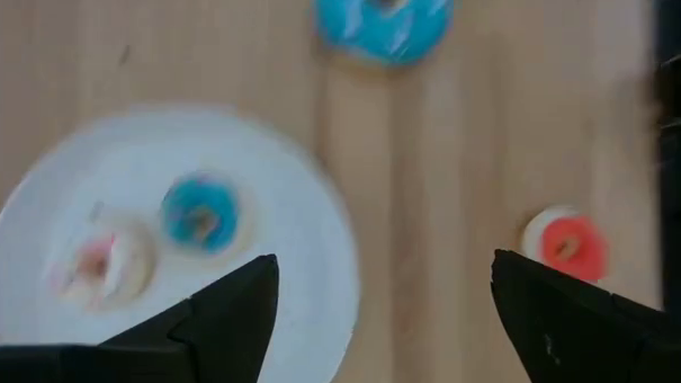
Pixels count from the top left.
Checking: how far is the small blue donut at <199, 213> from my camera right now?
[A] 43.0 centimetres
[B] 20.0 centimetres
B
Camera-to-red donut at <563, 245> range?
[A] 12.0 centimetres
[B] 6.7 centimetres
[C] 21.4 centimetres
C
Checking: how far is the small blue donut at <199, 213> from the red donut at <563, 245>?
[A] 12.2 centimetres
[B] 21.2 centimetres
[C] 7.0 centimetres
B
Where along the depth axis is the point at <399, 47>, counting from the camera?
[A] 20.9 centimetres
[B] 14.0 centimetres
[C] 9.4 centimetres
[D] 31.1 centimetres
A
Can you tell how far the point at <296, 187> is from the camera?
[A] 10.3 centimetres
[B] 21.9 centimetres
B
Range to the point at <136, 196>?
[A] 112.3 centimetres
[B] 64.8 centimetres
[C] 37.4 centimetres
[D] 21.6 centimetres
D
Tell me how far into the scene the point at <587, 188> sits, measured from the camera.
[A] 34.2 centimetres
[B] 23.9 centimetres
B
